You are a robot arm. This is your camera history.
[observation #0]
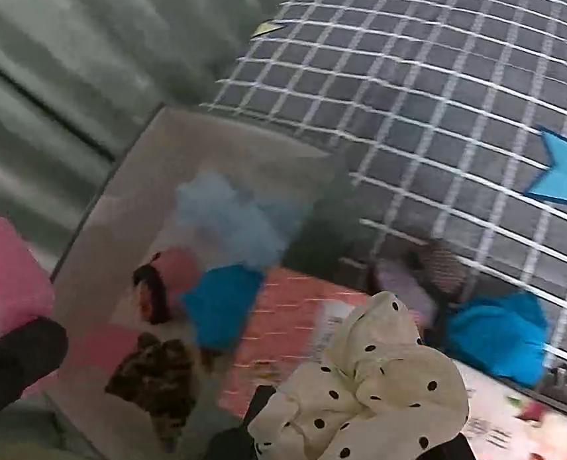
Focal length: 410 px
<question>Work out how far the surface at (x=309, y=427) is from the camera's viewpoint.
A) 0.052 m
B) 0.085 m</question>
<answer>B</answer>
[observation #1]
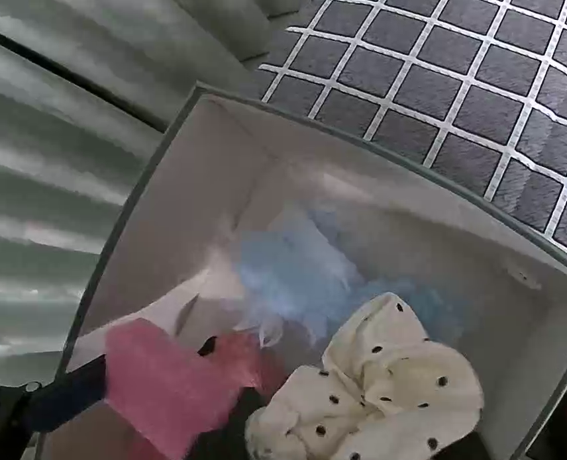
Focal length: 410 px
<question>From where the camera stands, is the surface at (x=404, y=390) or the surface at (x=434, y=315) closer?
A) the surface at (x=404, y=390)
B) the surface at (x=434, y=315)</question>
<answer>A</answer>
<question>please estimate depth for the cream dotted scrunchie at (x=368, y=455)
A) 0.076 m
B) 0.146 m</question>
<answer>A</answer>
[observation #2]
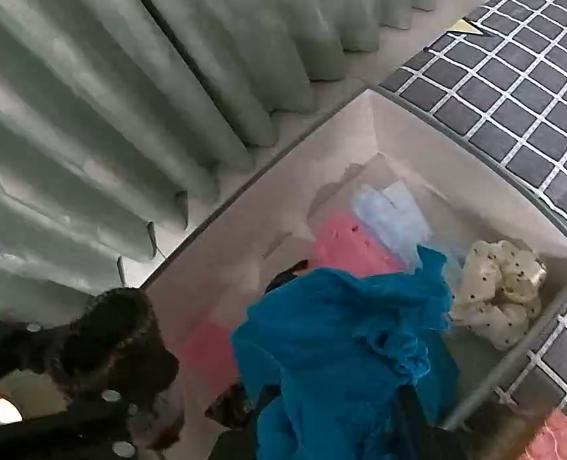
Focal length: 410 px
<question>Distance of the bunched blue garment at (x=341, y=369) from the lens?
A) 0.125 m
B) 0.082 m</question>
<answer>A</answer>
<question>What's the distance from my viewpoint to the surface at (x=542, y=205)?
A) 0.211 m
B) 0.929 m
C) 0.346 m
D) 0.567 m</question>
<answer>A</answer>
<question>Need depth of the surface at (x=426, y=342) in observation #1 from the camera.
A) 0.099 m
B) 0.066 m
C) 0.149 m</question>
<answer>A</answer>
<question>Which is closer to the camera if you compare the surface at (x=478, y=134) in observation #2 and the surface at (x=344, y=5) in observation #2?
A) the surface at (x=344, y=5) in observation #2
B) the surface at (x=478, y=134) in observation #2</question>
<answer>B</answer>
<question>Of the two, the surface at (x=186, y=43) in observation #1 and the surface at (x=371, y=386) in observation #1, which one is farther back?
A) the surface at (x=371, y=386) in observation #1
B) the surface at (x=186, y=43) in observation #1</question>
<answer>B</answer>
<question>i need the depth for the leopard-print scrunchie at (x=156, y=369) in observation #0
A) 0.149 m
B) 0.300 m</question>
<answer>B</answer>
